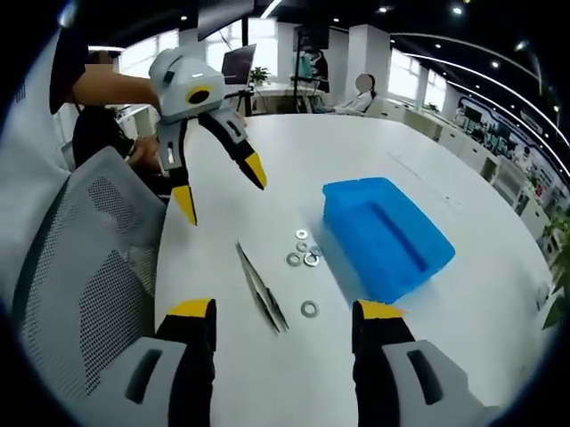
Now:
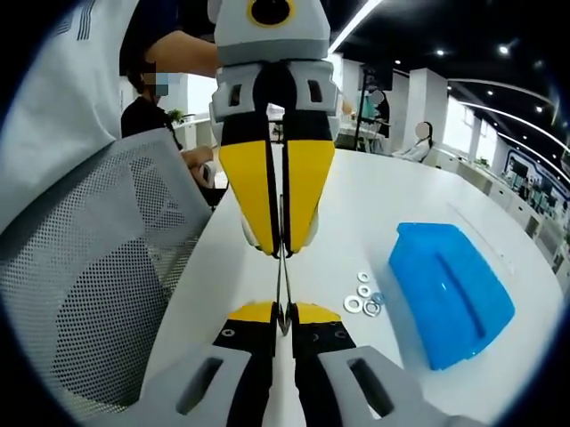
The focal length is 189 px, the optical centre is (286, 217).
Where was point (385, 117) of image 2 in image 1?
[323, 74]
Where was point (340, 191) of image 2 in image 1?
[276, 159]
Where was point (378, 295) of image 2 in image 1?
[316, 248]
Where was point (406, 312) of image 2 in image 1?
[343, 259]
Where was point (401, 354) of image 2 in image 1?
[343, 294]
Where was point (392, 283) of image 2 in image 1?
[328, 236]
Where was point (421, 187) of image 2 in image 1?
[359, 140]
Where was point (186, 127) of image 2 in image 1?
[125, 121]
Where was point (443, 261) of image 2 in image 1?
[378, 210]
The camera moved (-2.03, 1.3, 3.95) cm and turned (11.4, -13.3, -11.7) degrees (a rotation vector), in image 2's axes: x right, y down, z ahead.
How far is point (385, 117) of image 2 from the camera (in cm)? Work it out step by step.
In image 1: (323, 74)
Lens distortion: too large to triangulate
Depth by eye ≈ 182.8 cm
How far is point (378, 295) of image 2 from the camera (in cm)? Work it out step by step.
In image 1: (316, 248)
Lens distortion: too large to triangulate
Depth by eye ≈ 16.7 cm
